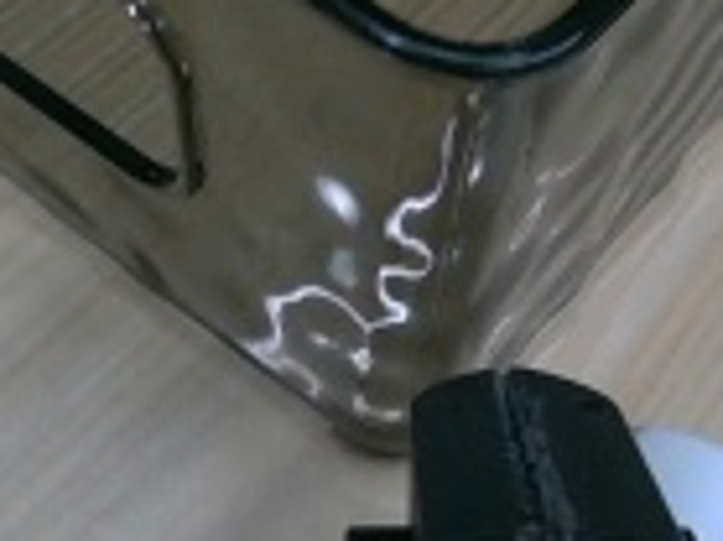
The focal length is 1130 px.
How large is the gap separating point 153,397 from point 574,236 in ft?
0.20

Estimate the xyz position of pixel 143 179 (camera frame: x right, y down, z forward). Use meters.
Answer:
(-0.025, -0.010, 0.135)

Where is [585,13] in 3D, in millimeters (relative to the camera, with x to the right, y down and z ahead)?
(18, -20, 91)

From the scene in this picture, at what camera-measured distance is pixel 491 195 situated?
102 millimetres

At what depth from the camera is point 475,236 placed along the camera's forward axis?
0.353 feet

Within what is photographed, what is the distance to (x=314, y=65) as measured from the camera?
0.318ft

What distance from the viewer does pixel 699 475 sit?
0.12m

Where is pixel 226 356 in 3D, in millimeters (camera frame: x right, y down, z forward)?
(-19, 12, 158)

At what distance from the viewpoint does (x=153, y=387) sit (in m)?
0.15

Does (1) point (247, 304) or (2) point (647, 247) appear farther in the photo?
(2) point (647, 247)

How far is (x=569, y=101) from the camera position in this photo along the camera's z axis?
99 millimetres

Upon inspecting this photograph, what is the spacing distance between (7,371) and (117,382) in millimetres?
15

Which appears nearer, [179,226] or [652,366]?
[179,226]

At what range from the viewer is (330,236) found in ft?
0.39

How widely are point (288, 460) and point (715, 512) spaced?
5.9 cm

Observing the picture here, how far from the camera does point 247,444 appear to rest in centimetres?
15.1

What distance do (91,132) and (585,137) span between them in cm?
6.1

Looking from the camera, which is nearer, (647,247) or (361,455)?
(361,455)

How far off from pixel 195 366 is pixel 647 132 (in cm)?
6.8

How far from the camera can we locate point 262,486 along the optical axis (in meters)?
0.15
